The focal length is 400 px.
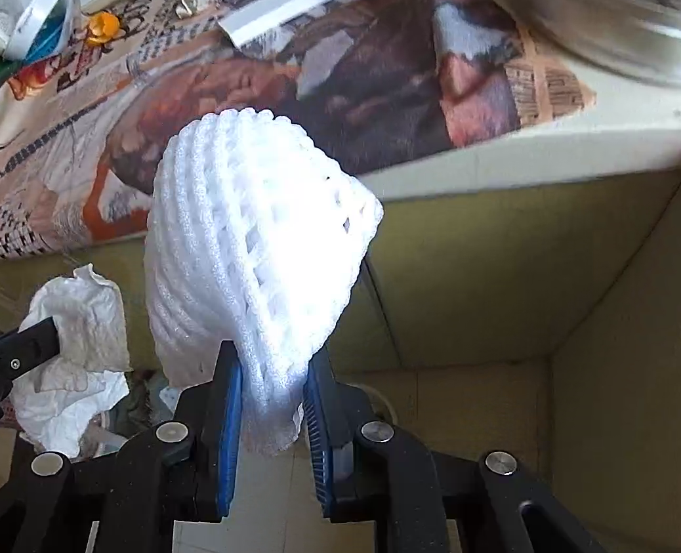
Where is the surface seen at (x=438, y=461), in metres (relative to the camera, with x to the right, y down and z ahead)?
(0.021, 0.037, 0.075)

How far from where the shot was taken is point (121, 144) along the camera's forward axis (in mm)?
315

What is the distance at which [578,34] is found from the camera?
21.0 centimetres

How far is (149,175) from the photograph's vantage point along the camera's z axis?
283mm

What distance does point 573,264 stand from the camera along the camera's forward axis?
0.38 m

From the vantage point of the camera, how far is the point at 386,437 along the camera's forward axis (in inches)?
3.03

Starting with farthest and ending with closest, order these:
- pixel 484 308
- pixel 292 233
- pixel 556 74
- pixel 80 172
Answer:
pixel 484 308 > pixel 80 172 > pixel 556 74 > pixel 292 233

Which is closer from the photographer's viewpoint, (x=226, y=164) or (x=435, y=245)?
(x=226, y=164)

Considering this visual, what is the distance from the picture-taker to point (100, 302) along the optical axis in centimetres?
15.8

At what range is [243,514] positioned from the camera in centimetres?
82.9

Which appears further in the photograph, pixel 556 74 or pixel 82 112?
pixel 82 112

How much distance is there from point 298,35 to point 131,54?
0.842ft

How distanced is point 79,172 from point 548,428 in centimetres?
89.8

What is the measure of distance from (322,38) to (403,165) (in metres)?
0.16

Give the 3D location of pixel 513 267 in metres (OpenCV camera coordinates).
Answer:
(0.180, -0.007, 0.393)

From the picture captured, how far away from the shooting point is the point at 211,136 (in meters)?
0.12

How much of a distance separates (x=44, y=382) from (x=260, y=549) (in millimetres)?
861

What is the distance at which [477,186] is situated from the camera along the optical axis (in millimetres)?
254

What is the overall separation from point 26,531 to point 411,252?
35.5cm

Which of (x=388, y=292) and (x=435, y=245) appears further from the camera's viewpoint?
(x=388, y=292)

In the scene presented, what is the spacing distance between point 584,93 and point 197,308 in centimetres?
26.1

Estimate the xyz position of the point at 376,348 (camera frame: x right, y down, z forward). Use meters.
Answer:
(0.062, 0.120, 0.677)

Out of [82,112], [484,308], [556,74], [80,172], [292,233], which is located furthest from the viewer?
[484,308]
